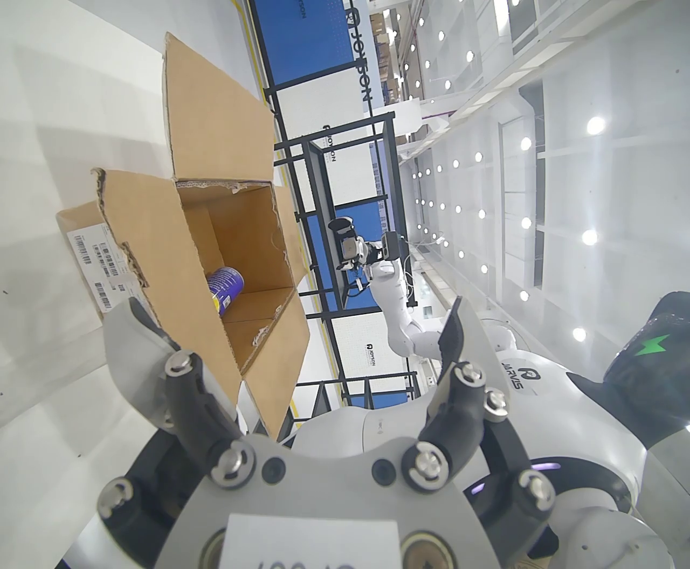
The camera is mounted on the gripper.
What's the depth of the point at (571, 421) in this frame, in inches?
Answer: 14.2
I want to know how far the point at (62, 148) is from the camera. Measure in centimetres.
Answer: 27.7
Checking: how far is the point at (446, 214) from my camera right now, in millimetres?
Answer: 6048
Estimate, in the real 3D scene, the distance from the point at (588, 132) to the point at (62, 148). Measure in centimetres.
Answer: 548.1
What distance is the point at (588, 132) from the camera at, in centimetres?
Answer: 335.7
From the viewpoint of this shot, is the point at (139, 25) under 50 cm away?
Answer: Nope.
